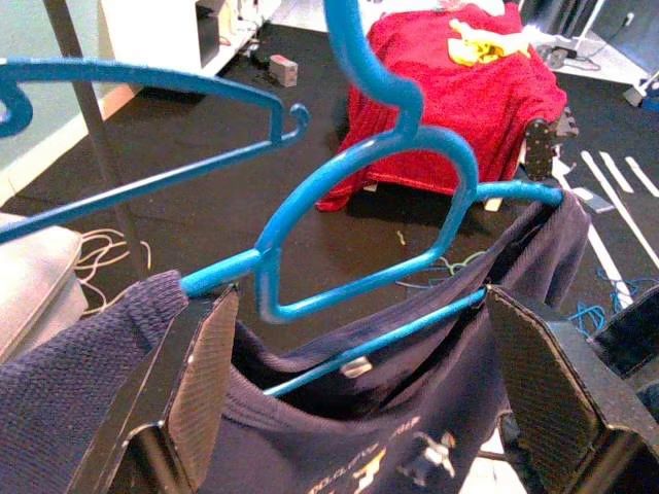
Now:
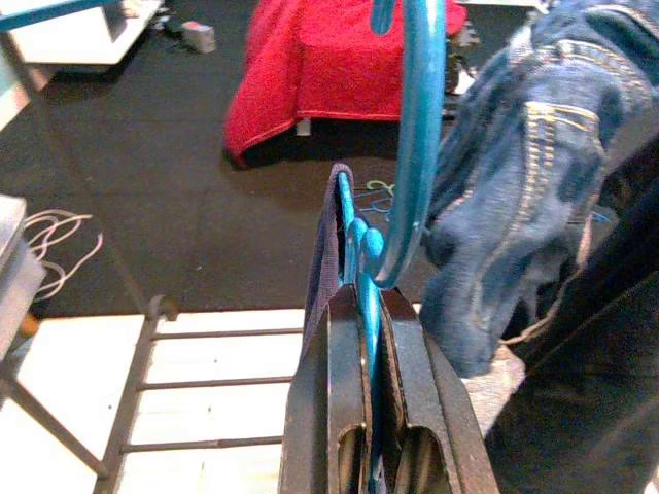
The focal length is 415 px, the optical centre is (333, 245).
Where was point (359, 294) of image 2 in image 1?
on the gripper
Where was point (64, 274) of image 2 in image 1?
[106, 301]
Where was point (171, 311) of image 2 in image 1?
hidden
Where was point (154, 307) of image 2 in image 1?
hidden
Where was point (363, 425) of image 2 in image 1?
moved
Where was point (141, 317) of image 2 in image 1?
hidden
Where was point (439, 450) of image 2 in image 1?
on the gripper
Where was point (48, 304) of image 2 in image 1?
hidden
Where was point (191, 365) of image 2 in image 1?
hidden
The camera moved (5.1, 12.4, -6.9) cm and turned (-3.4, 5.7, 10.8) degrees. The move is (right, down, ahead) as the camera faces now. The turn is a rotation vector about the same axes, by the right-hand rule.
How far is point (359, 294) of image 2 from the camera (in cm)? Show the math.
Match in image 1: it moves with the camera, so can't triangulate
Depth ~ 8.6 cm
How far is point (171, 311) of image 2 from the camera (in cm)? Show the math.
Match in image 1: hidden, so can't triangulate
Depth ~ 98.8 cm
